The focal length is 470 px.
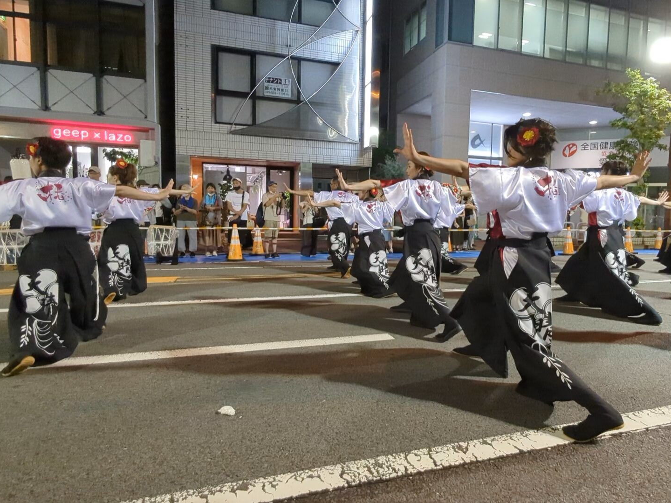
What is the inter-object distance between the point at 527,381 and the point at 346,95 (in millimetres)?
16308

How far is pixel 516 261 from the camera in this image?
3033mm

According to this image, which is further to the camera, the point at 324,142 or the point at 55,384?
the point at 324,142

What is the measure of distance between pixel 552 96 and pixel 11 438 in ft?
66.4

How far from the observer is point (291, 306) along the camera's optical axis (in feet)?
21.3

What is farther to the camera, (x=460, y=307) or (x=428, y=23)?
(x=428, y=23)

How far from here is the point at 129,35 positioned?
1604cm

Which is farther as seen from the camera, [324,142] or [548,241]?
[324,142]

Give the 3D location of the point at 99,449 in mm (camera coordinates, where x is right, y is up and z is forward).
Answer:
(-1279, -1079, 2658)

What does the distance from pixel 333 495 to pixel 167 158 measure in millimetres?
16325

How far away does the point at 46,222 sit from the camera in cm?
394

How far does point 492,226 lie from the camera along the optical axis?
3.23 meters

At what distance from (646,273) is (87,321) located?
1103cm

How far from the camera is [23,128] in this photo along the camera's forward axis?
50.0ft

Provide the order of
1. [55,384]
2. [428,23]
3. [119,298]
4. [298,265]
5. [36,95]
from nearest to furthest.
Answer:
[55,384] < [119,298] < [298,265] < [36,95] < [428,23]

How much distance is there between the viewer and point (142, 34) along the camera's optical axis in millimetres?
16064

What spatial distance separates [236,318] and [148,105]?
496 inches

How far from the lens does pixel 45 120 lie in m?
15.3

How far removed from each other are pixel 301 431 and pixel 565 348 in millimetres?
2976

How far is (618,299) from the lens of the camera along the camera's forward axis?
569 cm

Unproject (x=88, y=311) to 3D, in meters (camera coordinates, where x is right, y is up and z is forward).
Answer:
(-2.22, -0.54, 4.41)

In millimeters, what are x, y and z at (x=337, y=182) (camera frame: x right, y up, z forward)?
(50, 1307, 8921)

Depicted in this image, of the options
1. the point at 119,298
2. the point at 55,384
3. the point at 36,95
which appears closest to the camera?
the point at 55,384
